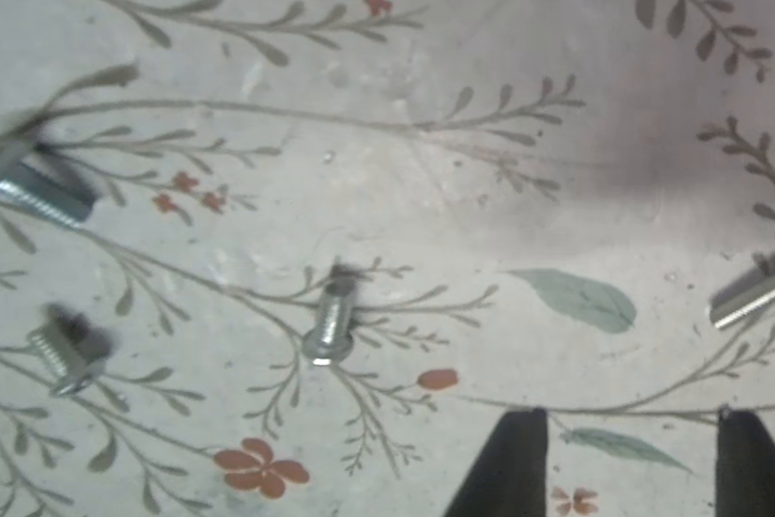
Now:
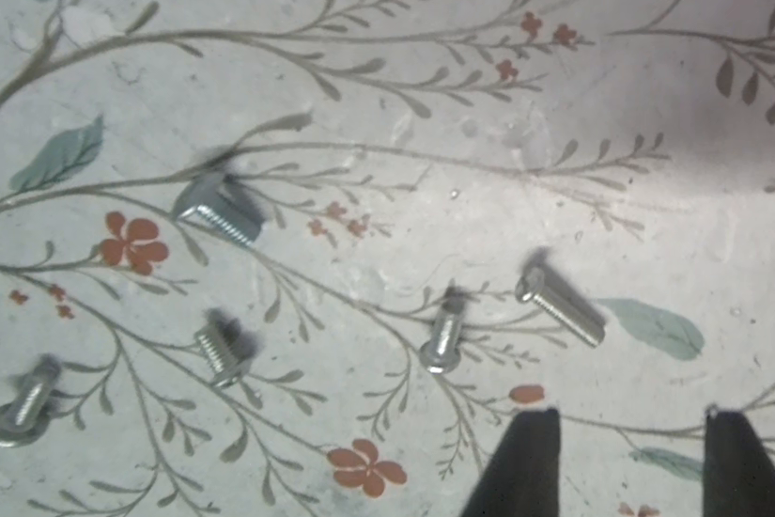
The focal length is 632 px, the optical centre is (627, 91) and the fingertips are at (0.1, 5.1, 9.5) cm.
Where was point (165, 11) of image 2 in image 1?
out of view
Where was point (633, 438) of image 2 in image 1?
[563, 419]
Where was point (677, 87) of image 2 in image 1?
[589, 19]
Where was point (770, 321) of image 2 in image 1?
[710, 285]
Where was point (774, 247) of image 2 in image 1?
[711, 203]
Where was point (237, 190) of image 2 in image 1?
[56, 163]
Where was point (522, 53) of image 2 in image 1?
out of view
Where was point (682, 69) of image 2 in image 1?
out of view
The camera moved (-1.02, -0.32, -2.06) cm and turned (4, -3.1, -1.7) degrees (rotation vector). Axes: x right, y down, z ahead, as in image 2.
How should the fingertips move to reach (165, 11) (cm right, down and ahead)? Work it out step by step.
Same point in image 1: out of view, so can't triangulate
Depth ≈ 12.1 cm
Right of the camera = (x - centre x) * depth / focal length = (165 - 627) * 12.1 / 632 = -8.8 cm
Down from the camera = (y - centre y) * depth / focal length = (11 - 91) * 12.1 / 632 = -1.5 cm
Offset = (right, down, depth) - fingertips = (-8.8, -1.5, 12.1) - (0.1, 5.1, 9.5) = (-8.9, -6.6, 2.6) cm
If I closed now, would that point be between the fingertips? no
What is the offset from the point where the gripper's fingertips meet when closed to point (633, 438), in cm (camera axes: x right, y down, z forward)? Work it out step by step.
Same point in image 1: (563, 419)
Lens distortion: small
With the camera's turn undone = (563, 419) rotated by (-4, 3.1, 1.7) degrees = (585, 474)
Disparity in x = 585 - 633 = -48 px
Pixels from centre = 585 - 627 = -42 px
Depth = (focal length * move right - pixels from centre * move ahead) / disparity = (632 * (-1.02) - (-42) * (-2.06)) / (-48) = (-644.64 - 86.52) / (-48) = -731.16 / (-48) = 15.2 cm
Right of the camera ≈ 0.2 cm
Down from the camera ≈ 7.8 cm
Offset = (right, down, depth) - fingertips = (0.2, 7.8, 15.2) - (0.1, 5.1, 9.5) = (0.1, 2.7, 5.7) cm
If I closed now, would that point be between the fingertips? no
